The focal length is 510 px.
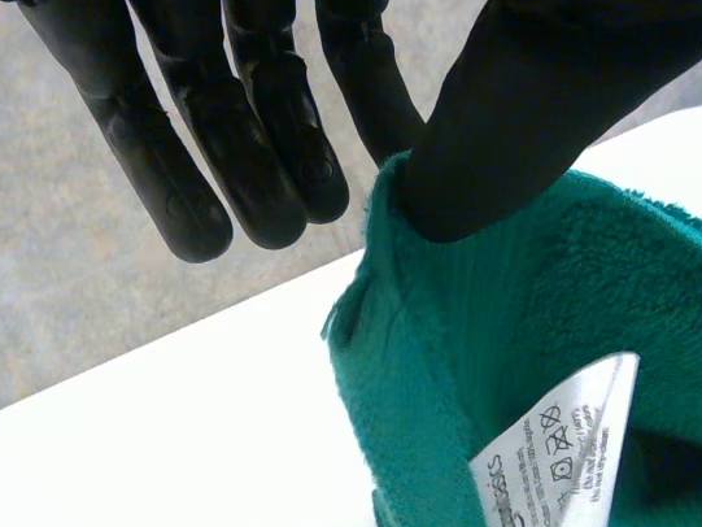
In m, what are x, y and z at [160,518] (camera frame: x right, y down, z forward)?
(-0.143, 0.191, 0.378)

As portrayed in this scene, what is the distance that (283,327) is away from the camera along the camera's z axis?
0.60 m

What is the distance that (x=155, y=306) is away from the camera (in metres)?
0.69

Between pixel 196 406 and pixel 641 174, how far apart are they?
64.5cm

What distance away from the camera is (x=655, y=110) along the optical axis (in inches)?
34.73

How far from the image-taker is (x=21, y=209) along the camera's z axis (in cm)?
61.0

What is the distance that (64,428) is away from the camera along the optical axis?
54.2cm

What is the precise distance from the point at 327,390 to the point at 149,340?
13.47 inches

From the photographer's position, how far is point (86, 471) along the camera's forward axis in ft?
1.51

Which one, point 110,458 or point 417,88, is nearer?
point 110,458

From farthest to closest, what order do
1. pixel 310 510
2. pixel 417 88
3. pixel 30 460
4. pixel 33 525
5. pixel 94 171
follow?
1. pixel 417 88
2. pixel 94 171
3. pixel 30 460
4. pixel 33 525
5. pixel 310 510

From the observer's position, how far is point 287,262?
0.73 meters

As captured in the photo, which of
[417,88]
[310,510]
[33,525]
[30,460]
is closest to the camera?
[310,510]

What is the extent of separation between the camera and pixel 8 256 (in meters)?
0.62

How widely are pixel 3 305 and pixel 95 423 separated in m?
0.23

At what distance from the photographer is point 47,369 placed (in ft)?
2.17

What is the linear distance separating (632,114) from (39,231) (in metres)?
0.93

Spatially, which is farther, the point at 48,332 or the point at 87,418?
the point at 48,332

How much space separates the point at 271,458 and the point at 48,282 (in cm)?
42.2

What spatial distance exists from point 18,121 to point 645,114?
95.0 cm

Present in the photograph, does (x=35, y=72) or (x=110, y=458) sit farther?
(x=35, y=72)

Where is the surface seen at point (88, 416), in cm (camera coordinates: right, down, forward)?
(-29.0, 16.9, 55.3)

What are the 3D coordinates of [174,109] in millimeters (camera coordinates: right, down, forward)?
(-226, -197, 638)
